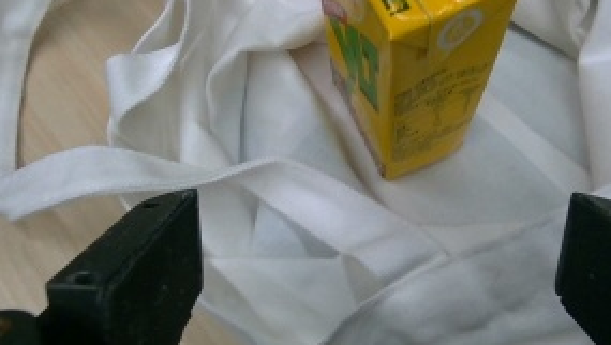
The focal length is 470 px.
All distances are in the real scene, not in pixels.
The Euclidean distance from point <425, 133> to point <537, 28> measures 0.106 m.
Out of point <46, 153> and point <127, 131>, the one further from the camera is point <46, 153>.
The distance between the lens and point <577, 41> is 0.206 m.
Measured from the camera, the farther of point <219, 131> and point <406, 86> is point <219, 131>.
Looking through the camera, point <537, 28> is about 0.235 m away.
Relative to the camera, point <425, 133> sits at a depth of 0.184 m.
The distance separating point <577, 41> and point <219, 131> is roughly 0.168 m.
